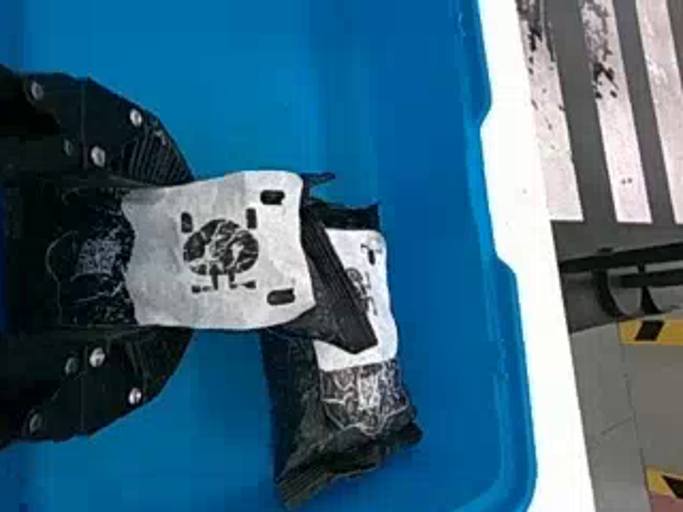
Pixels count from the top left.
Q: From this vantage point, how far off is the white-labelled black packet seen at (218, 250)? I need it in centimetres.
A: Roughly 15.1 cm.
Q: Looking at this photo, what's the depth of the spot at (334, 69)? I need it in centimetres.
A: Roughly 28.0 cm.
Q: Give the depth of the spot at (453, 244) relative to the camera. I need it in centimetres.
A: Roughly 24.5 cm.
Q: Which of the spot at (654, 408) and the spot at (302, 45) is at the greater distance from the camera?
A: The spot at (654, 408).
Q: Identify the one closer to the camera: the spot at (425, 86) or the spot at (577, 476).
A: The spot at (425, 86).
Q: How much distance separates the camera from the spot at (231, 404)? I need it in centimetres.
A: Roughly 21.6 cm.
Q: I want to know how far the spot at (577, 476) is from the spot at (334, 69). I need it in centimetres.
A: Roughly 36.6 cm.
Q: What is the true 3D distance from the spot at (231, 404) to the white-labelled black packet seen at (218, 250)? I need it in centimetres.
A: Roughly 9.7 cm.
